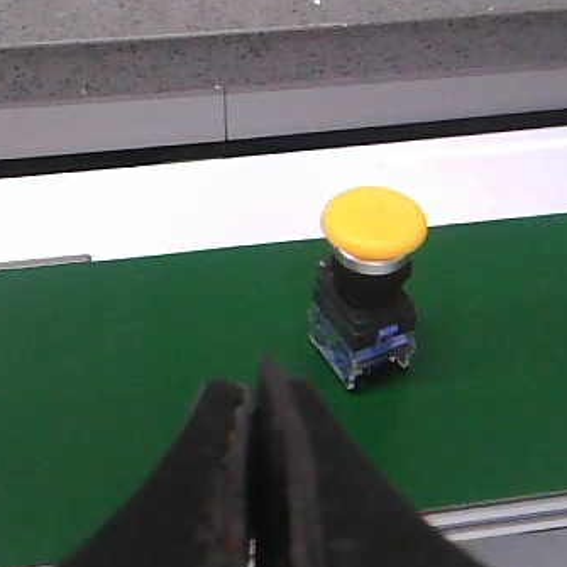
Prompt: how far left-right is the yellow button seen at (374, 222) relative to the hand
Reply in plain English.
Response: My estimate is 4.7 cm right.

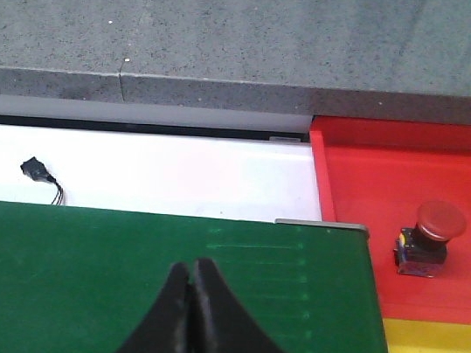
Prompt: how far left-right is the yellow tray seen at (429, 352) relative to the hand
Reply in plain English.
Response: My estimate is 19.7 cm right.

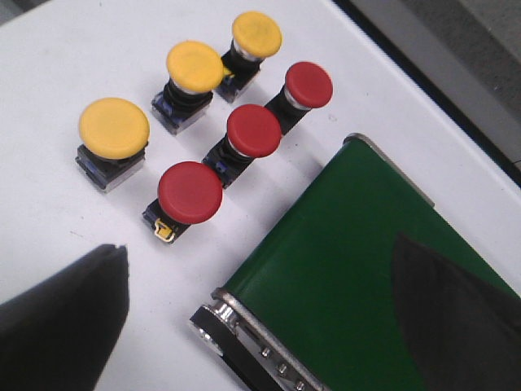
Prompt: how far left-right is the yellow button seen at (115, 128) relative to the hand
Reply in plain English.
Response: My estimate is 8.3 cm left.

